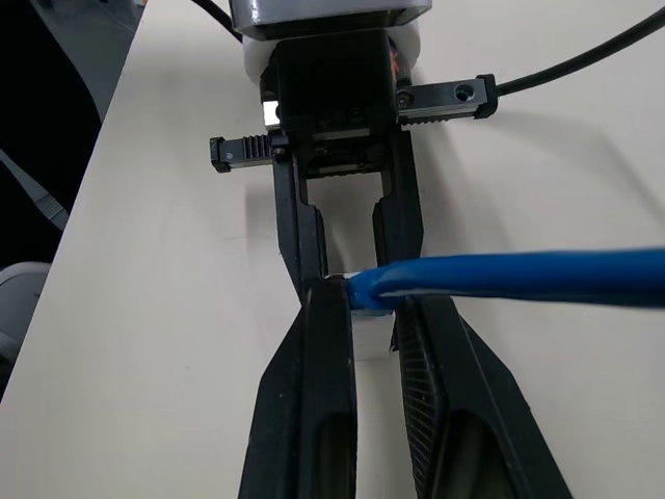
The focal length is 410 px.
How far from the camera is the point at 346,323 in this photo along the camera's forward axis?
0.074 m

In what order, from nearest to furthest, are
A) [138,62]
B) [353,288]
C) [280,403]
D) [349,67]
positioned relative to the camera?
[280,403]
[353,288]
[349,67]
[138,62]

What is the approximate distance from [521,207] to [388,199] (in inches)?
3.94

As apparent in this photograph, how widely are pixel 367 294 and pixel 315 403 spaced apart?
2.8cm

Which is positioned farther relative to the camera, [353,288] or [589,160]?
[589,160]

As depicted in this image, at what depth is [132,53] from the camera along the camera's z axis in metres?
0.294

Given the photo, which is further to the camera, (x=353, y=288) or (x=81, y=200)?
(x=81, y=200)

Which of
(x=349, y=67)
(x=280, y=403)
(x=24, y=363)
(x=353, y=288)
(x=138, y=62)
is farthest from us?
(x=138, y=62)

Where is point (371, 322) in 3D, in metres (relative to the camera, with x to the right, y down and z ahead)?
(0.011, 0.019, 0.104)

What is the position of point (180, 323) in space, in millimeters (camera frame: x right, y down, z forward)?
(-65, 33, 183)

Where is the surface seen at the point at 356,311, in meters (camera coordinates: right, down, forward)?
(0.007, 0.014, 0.091)

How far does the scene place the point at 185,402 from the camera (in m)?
0.166

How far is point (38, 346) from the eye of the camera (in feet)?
0.608

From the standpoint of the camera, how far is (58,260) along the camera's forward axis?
209mm

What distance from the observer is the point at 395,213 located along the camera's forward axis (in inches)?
5.49

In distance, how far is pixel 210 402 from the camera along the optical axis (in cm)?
16.6

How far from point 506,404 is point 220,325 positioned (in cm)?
14.3

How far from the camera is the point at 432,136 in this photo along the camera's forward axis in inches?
8.94

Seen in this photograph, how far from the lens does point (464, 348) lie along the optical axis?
6.8 centimetres

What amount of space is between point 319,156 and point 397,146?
29mm

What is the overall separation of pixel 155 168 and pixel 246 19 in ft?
0.523

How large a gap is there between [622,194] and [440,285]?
196 mm

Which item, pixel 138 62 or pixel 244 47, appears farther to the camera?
pixel 138 62
